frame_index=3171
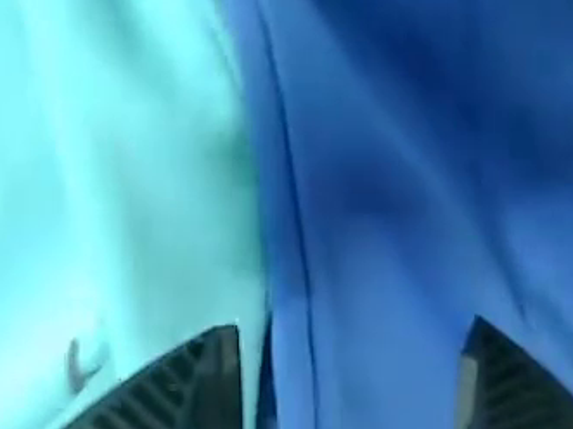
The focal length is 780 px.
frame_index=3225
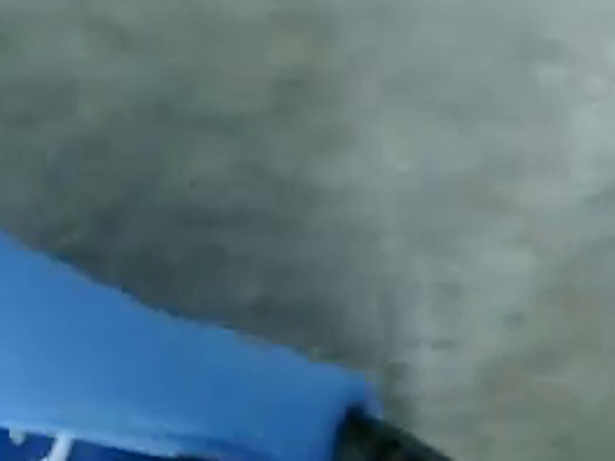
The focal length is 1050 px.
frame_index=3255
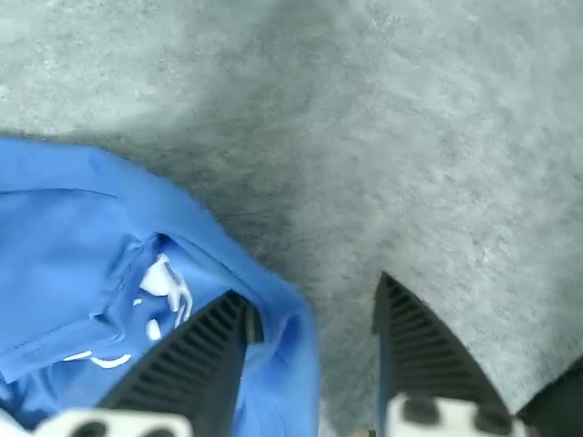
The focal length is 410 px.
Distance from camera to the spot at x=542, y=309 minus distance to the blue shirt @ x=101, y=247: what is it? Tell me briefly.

Just about 0.042 metres.

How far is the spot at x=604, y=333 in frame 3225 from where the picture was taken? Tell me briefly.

Around 0.197 metres.

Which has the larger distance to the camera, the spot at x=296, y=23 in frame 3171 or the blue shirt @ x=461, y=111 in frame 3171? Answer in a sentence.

That would be the blue shirt @ x=461, y=111 in frame 3171.

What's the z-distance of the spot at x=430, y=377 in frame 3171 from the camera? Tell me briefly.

About 0.157 metres.

